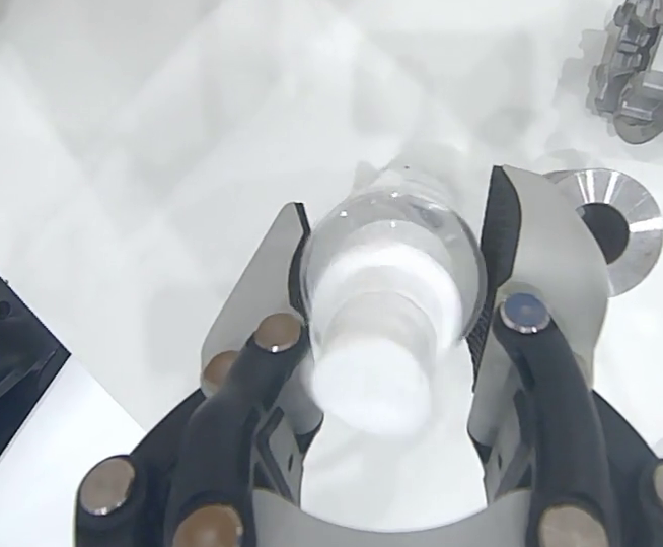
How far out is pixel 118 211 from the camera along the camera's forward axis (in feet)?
0.773

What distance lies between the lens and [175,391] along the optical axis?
9.79 inches

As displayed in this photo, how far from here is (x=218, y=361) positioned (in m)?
0.097

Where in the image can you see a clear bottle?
(378,299)

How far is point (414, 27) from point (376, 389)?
6.06 inches

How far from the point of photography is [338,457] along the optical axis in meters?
0.230

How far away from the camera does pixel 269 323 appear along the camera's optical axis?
9.6 centimetres

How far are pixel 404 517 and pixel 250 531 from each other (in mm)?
180

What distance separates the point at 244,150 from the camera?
0.212 m

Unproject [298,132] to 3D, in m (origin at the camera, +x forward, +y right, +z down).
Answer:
(0.203, -0.016, -0.055)

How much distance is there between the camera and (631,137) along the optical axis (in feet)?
0.499

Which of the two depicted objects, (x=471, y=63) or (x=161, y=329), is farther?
(x=161, y=329)

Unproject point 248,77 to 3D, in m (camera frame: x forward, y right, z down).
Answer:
(0.204, -0.037, -0.079)

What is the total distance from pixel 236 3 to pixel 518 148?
13.2 cm

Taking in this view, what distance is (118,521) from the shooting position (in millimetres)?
79

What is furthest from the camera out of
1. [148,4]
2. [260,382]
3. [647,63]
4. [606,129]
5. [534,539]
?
[148,4]

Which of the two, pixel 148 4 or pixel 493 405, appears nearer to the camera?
pixel 493 405

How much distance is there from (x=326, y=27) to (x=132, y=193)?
0.113 meters
